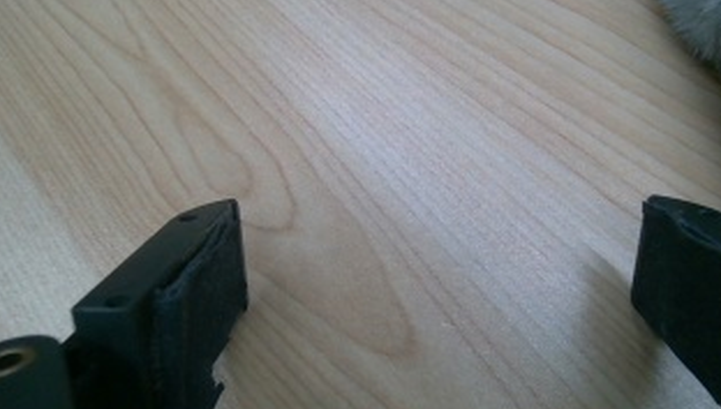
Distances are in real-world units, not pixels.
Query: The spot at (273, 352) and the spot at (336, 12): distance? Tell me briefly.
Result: ~94 mm
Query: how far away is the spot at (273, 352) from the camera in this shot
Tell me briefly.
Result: Maybe 98 mm.
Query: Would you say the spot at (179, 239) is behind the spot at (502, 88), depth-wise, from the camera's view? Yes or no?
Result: no
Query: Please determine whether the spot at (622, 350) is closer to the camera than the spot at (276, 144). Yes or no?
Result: yes
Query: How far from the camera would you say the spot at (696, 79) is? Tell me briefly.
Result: 123 mm or so.
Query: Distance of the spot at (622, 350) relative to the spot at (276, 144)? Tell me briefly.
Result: Estimated: 87 mm.
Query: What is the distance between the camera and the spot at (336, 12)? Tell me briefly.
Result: 142 mm or so.
